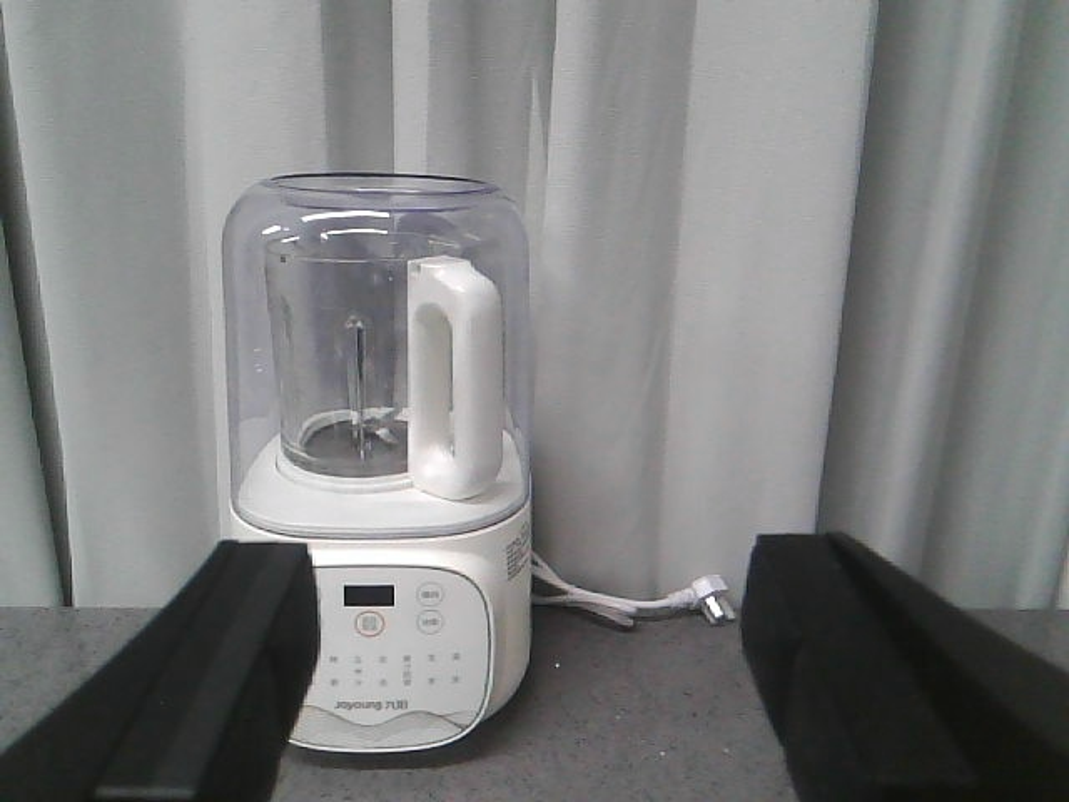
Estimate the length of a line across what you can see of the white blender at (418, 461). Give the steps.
Actual size ≈ 20.1 cm
Edge pixels: (231, 465), (528, 459)
Size in the image = √((528 − 231)² + (465 − 459)²) = 297 px
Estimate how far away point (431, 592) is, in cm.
50.0
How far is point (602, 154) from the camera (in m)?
0.626
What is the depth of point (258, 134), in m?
0.598
